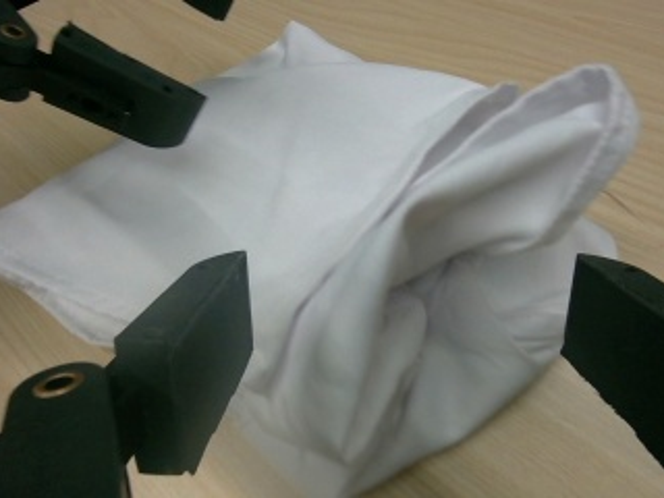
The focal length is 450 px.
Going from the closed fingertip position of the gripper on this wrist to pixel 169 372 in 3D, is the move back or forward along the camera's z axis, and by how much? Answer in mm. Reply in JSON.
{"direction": "back", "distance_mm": 48}

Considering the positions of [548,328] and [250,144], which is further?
[250,144]

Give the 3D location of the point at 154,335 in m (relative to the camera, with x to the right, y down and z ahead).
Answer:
(-0.025, 0.012, 0.065)

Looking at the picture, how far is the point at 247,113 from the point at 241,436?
0.128m

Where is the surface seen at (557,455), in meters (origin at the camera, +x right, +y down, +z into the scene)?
(0.073, 0.067, 0.140)

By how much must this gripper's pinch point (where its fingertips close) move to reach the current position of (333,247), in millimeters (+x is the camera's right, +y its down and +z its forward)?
(-17, -7, 38)

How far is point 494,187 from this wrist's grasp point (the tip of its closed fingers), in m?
0.036

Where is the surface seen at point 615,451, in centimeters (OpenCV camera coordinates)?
(9.1, 6.5, 13.8)

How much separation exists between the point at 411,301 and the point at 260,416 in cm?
6.5

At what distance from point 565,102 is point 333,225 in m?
0.081

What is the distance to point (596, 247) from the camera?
0.170 metres

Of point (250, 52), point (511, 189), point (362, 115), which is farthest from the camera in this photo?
point (250, 52)

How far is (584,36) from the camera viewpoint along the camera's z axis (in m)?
0.267

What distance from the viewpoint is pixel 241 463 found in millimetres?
155

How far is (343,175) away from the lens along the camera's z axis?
0.559ft

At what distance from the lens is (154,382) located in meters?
0.064

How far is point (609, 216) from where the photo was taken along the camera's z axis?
0.620 feet

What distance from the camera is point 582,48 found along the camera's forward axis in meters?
0.260

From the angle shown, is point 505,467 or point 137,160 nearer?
point 505,467

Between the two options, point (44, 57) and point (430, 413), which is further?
point (430, 413)

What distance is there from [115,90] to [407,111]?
0.106 meters

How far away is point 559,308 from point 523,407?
37mm

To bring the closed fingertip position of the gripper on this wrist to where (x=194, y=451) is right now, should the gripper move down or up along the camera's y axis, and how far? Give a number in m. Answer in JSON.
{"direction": "down", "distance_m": 0.023}

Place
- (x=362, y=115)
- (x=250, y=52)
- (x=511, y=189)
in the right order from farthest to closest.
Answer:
1. (x=250, y=52)
2. (x=362, y=115)
3. (x=511, y=189)

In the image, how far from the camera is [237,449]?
0.158 meters

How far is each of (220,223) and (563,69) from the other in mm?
214

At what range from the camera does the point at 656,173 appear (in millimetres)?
198
